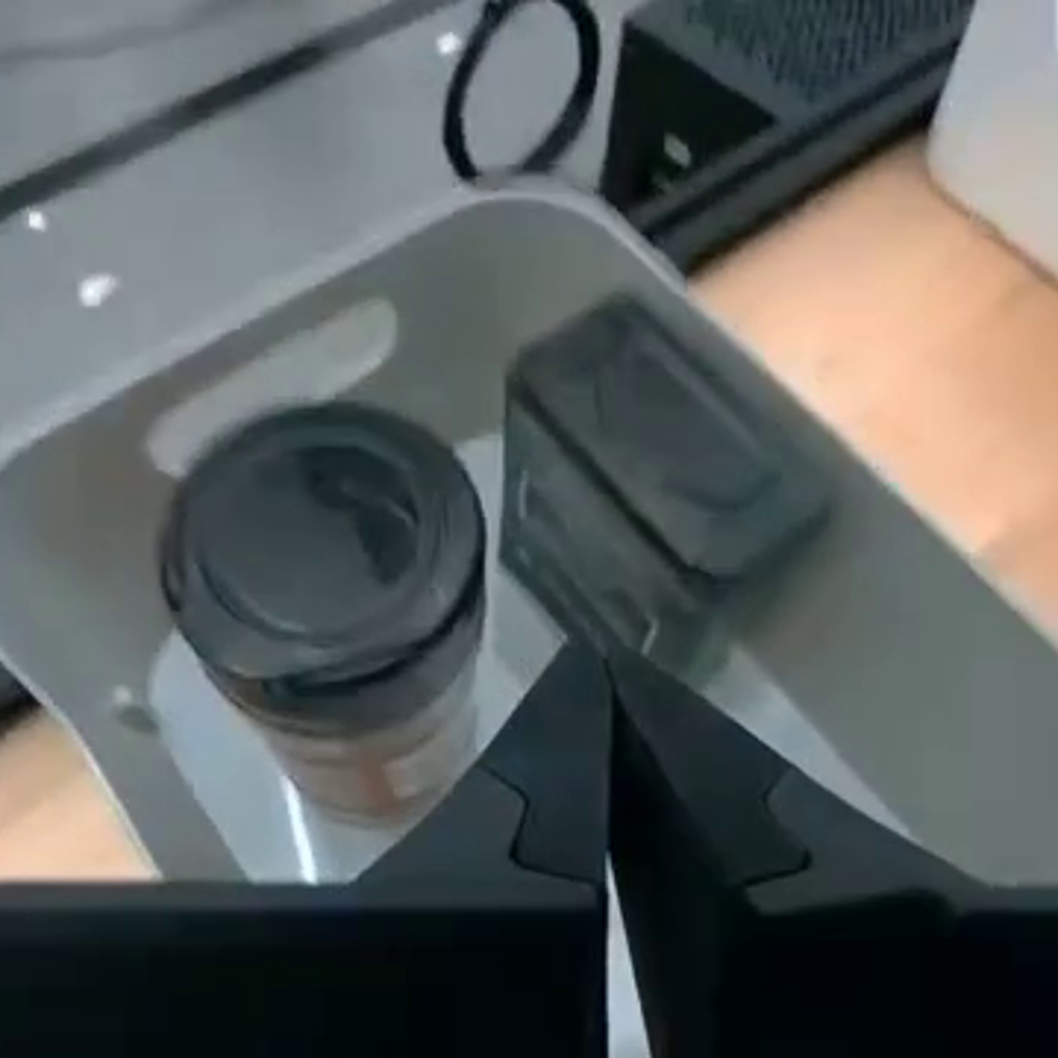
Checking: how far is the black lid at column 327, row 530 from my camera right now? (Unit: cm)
about 12.1 centimetres
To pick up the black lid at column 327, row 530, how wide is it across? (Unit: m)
about 0.040 metres
